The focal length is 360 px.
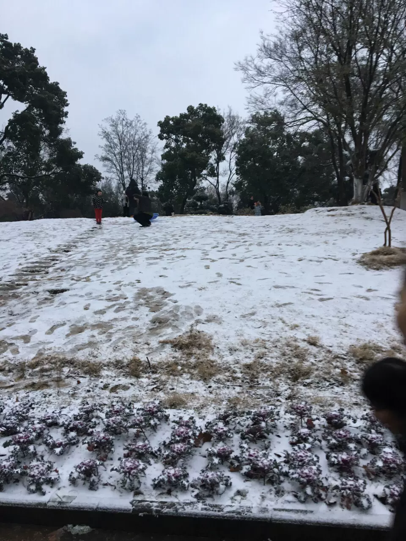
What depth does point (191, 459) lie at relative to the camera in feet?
8.41

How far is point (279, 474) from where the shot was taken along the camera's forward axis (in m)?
2.37

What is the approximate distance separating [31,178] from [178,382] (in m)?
23.8

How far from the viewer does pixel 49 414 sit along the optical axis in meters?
2.99

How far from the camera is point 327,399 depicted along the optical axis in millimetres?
3074

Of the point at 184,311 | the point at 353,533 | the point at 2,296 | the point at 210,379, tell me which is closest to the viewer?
the point at 353,533

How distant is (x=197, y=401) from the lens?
10.4 feet

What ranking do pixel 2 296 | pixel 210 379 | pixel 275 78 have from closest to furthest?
1. pixel 210 379
2. pixel 2 296
3. pixel 275 78

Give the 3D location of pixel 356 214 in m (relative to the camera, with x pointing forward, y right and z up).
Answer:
(11.64, 4.93, 1.82)

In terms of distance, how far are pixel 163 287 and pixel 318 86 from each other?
9.46 metres

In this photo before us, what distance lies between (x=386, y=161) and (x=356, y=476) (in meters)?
13.1

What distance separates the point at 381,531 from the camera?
199 cm

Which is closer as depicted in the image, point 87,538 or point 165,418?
point 87,538

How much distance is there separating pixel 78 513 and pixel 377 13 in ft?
45.3

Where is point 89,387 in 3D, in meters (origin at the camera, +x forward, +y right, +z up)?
(3.43, -1.08, -1.11)

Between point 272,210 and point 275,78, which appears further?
point 272,210

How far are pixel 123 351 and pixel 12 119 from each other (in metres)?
22.9

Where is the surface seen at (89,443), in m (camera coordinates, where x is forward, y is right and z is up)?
(2.68, -0.84, -1.28)

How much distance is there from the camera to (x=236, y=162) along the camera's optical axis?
2803 centimetres

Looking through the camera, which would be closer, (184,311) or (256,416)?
(256,416)

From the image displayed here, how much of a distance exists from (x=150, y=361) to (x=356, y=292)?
3.04 metres

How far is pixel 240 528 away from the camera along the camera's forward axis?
6.93 feet

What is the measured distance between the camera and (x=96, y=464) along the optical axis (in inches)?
96.5
